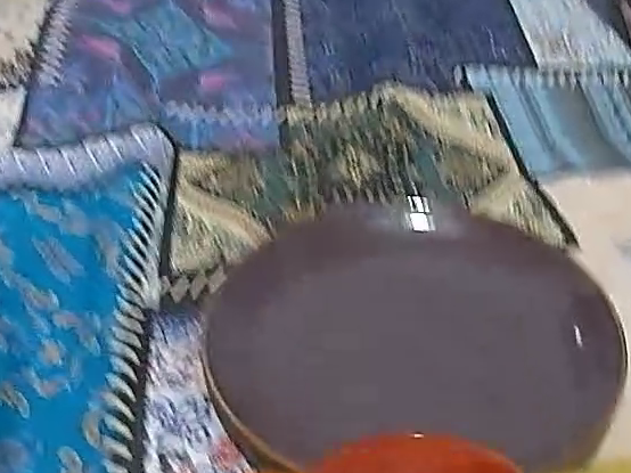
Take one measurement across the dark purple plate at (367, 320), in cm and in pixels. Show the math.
True size ≈ 19.1 cm
Edge pixels: (205, 330), (623, 342)
Size in pixels = √((623 - 205)² + (342 - 330)²) = 418 px
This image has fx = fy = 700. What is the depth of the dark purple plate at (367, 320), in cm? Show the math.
Distance = focal length · true size / size in pixels = 700 · 19.1 / 418 = 32.0 cm
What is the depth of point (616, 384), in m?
0.291
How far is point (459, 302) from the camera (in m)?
0.350
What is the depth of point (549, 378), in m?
0.312
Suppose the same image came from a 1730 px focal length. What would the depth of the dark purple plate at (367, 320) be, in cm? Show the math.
Distance = focal length · true size / size in pixels = 1730 · 19.1 / 418 = 79.1 cm
